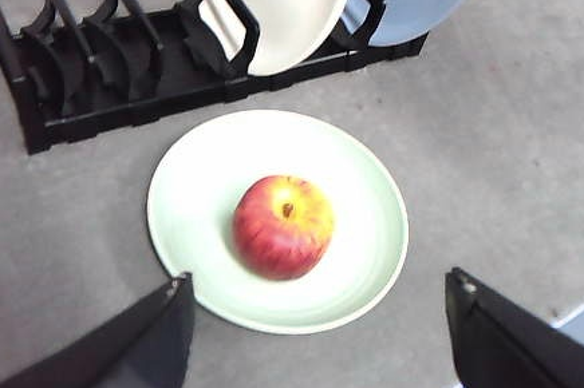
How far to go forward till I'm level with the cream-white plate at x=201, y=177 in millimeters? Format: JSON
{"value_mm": 336}

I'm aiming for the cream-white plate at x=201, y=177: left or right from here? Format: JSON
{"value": "left"}

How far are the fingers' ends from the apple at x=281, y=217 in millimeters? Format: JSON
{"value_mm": 277}

